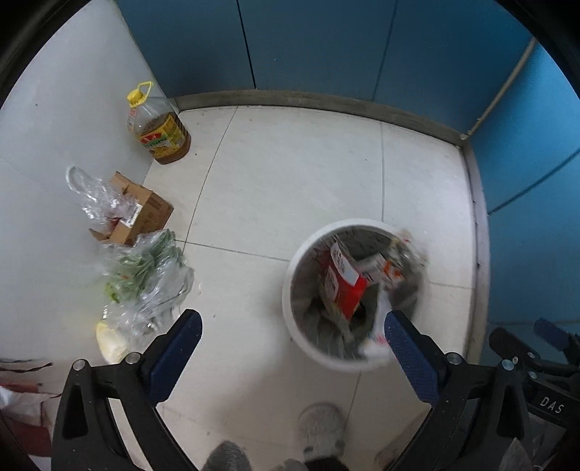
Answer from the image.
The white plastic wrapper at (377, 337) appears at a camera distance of 342 millimeters.
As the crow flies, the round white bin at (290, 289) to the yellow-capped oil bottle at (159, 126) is 666 millimeters.
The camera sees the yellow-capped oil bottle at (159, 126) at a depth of 553 millimeters.
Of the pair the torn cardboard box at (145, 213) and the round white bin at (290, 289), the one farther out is the torn cardboard box.
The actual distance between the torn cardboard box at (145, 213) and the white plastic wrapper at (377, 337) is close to 667 millimeters.
